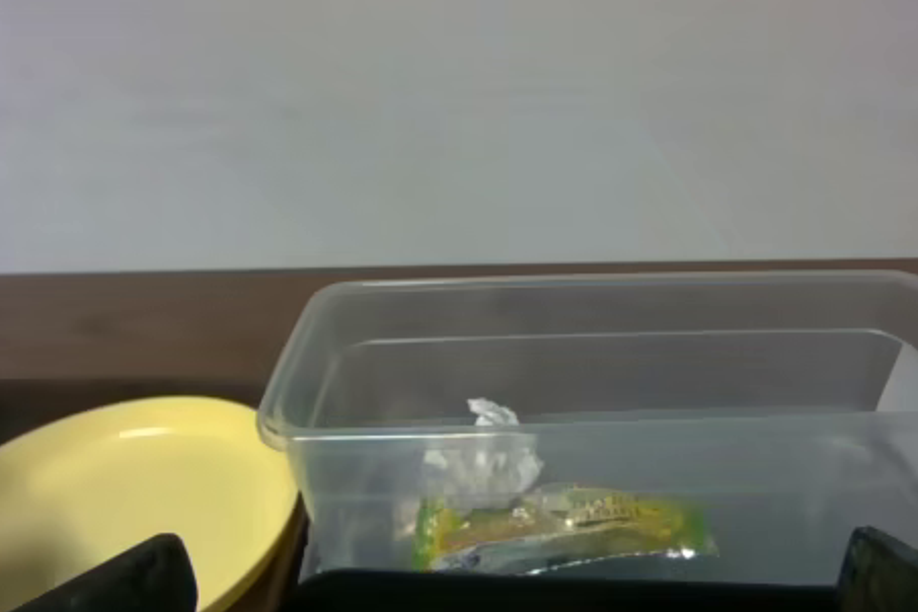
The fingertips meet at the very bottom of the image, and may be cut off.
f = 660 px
1. In a straight line, how far is the yellow plate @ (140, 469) from the fingertips, in cm?
34 cm away.
